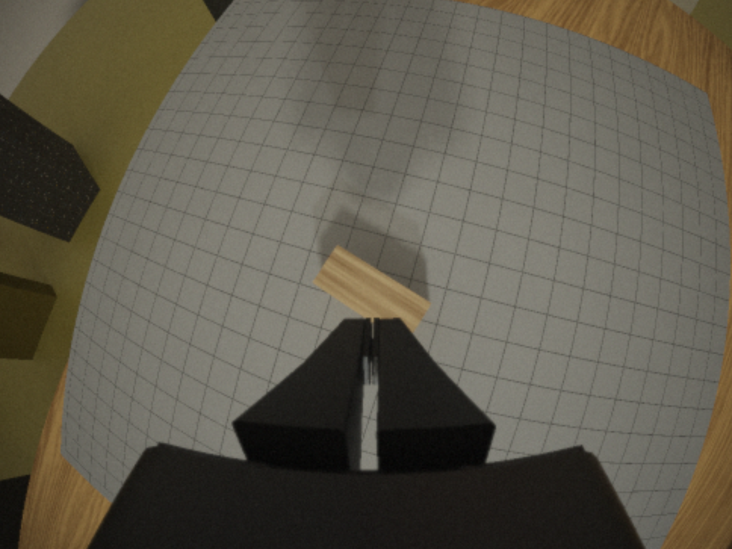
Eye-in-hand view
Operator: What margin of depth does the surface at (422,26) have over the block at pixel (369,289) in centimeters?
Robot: Approximately 4.4 centimeters.
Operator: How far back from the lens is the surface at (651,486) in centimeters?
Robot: Approximately 12.7 centimeters.
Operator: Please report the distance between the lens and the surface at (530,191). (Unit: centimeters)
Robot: Approximately 16.8 centimeters.
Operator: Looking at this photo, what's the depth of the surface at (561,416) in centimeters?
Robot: Approximately 14.6 centimeters.
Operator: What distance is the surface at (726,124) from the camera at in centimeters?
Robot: Approximately 15.1 centimeters.
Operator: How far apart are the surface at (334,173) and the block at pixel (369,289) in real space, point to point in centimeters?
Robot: Approximately 7.3 centimeters.
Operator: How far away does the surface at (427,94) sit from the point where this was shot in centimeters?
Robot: Approximately 18.6 centimeters.
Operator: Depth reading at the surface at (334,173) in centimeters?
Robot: Approximately 18.5 centimeters.
